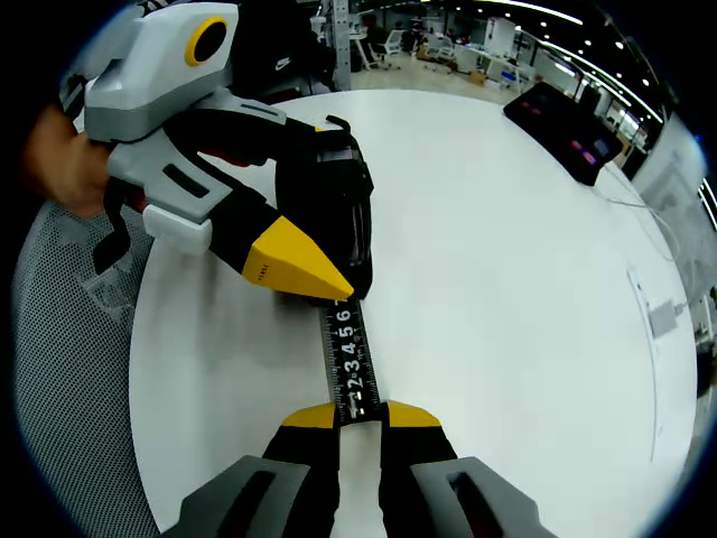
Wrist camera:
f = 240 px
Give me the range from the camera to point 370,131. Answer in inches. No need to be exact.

10

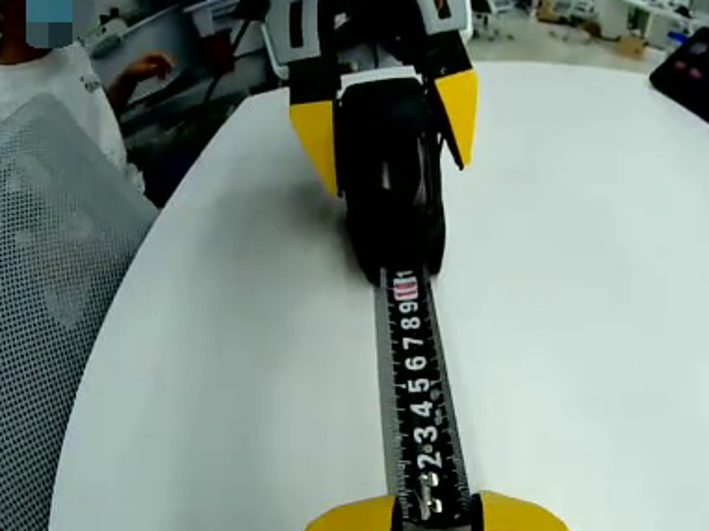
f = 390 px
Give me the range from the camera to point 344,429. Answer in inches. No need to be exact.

6

